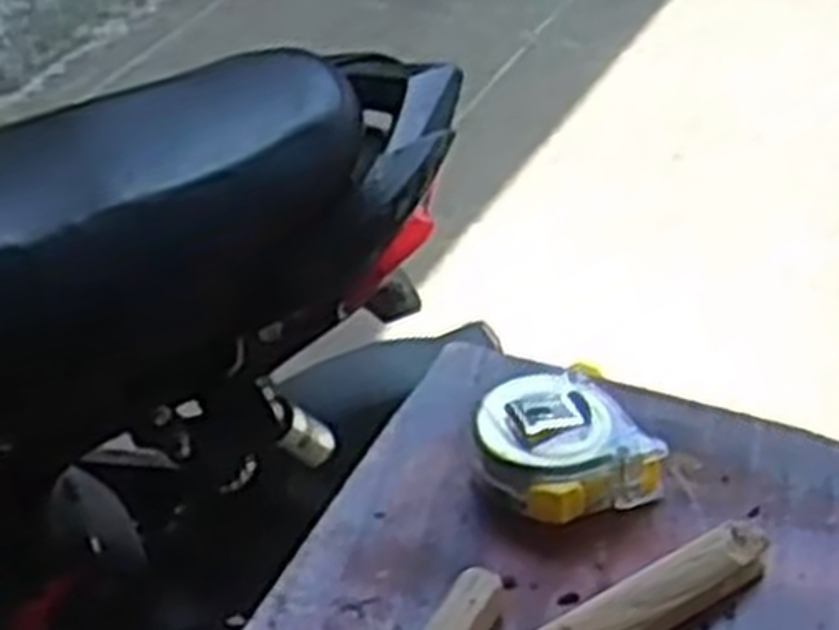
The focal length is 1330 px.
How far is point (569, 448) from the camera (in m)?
0.53
